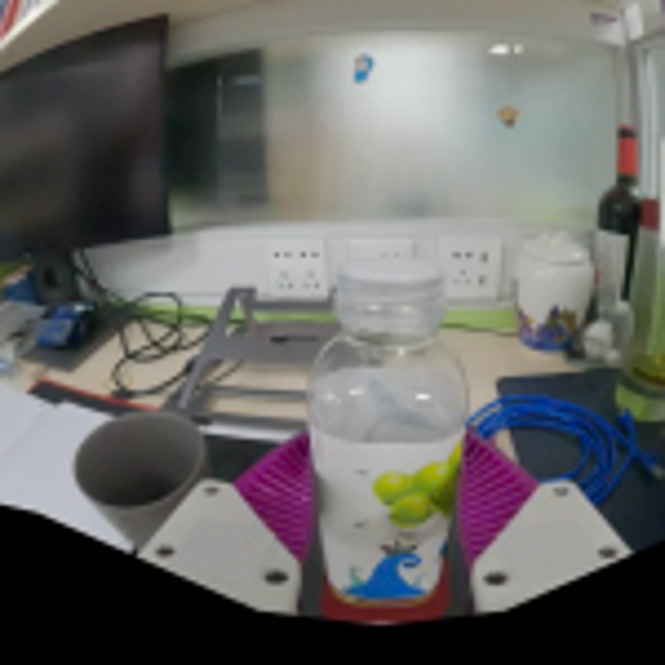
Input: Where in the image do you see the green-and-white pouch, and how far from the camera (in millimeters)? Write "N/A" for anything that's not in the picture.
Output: N/A
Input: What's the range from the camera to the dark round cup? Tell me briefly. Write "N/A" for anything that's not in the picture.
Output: 225 mm, roughly.
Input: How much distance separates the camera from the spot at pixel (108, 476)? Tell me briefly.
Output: 202 mm or so.
